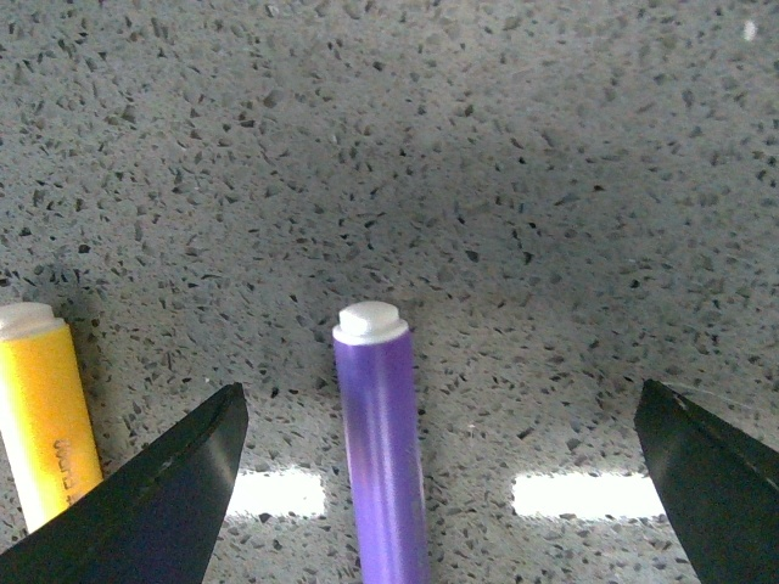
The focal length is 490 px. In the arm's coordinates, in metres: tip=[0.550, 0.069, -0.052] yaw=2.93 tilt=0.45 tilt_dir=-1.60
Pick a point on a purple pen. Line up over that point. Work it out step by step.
Purple pen: at (374, 361)
Spot straight below the gripper: (431, 392)
Offset right in the image ≈ -0.012 m
Offset up in the image ≈ 0.010 m
Image right, in the arm's axes = (cos(yaw), sin(yaw)) = (cos(2.93), sin(2.93)) = (-0.978, 0.210)
Image up, in the arm's axes = (-sin(yaw), cos(yaw)) = (-0.210, -0.978)
Move = offset right × image right + offset up × image up = -0.012 × (-0.978, 0.210) + 0.010 × (-0.210, -0.978) = (0.010, -0.012) m
Goal = tip + move = (0.550, 0.069) + (0.010, -0.012) = (0.560, 0.057) m
Distance to move = √(0.010² + (-0.012)²) = 0.016 m
Lined up already (within 0.02 m)? 0.016 < 0.02, so yes
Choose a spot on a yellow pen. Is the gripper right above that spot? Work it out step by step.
Yellow pen: at (44, 416)
Spot straight below the gripper: (431, 392)
Offset right in the image ≈ -0.082 m
Offset up in the image ≈ -0.005 m
Image right, in the arm's axes = (cos(yaw), sin(yaw)) = (cos(2.93), sin(2.93)) = (-0.978, 0.210)
Image up, in the arm's axes = (-sin(yaw), cos(yaw)) = (-0.210, -0.978)
Move = offset right × image right + offset up × image up = -0.082 × (-0.978, 0.210) + (-0.005) × (-0.210, -0.978) = (0.081, -0.012) m
Goal = tip + move = (0.550, 0.069) + (0.081, -0.012) = (0.631, 0.057) m
Distance to move = √(0.081² + (-0.012)²) = 0.082 m
Lined up (within 0.02 m)? 0.082 ≥ 0.02, so no
